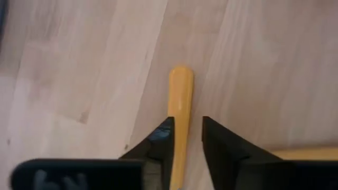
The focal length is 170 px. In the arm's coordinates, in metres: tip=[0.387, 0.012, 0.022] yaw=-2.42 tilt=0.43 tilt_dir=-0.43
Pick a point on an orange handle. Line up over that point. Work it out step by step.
Orange handle: pixel (179, 87)
Going straight down, the gripper lands at: (188, 123)
Offset right in the picture ≈ -0.006 m
Offset up in the picture ≈ 0.027 m
Picture right, in the arm's axes = (cos(yaw), sin(yaw)) = (cos(-2.42), sin(-2.42)) = (-0.751, -0.661)
Picture up, in the arm's axes = (-sin(yaw), cos(yaw)) = (0.661, -0.751)
Move = offset right · picture right + offset up · picture up = -0.006 · (-0.751, -0.661) + 0.027 · (0.661, -0.751) = (0.022, -0.016) m
New position = tip + move = (0.387, 0.012) + (0.022, -0.016) = (0.409, -0.004) m
Length of the move = √(0.022² + (-0.016)²) = 0.027 m
Lined up before the move (within 0.02 m)? 0.027 ≥ 0.02, so no
